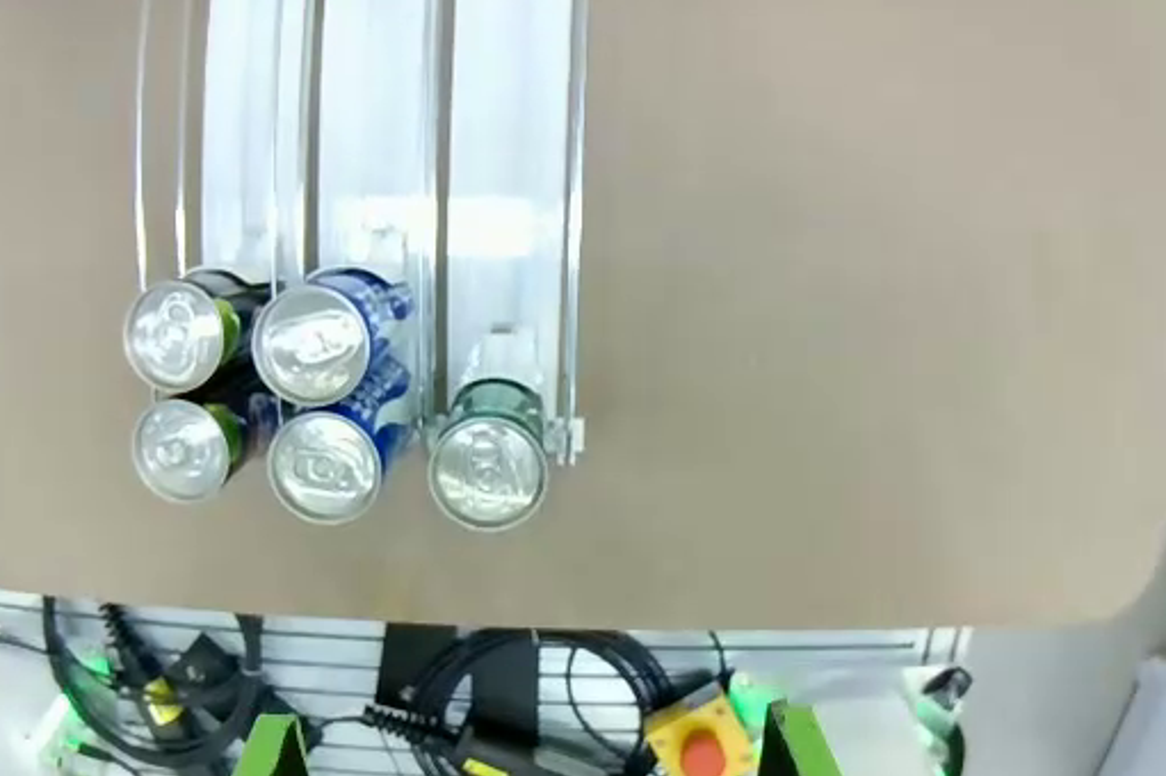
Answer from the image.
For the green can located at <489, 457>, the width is 4.9 centimetres.
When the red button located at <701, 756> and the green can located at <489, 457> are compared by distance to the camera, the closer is the green can.
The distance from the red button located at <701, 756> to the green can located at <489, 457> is 39.1 centimetres.
